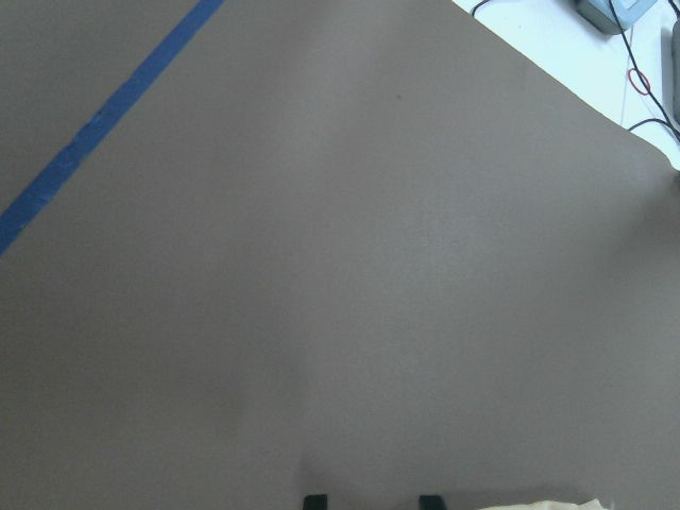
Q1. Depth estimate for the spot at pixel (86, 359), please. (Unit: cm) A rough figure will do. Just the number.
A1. 19

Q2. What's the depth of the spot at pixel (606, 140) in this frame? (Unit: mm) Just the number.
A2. 390

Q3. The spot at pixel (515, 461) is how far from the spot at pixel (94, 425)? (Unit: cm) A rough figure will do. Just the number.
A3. 20

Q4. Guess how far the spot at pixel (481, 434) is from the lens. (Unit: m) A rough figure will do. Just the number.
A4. 0.25

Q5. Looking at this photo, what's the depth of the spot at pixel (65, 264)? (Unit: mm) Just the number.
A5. 201

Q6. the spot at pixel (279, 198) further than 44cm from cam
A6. no

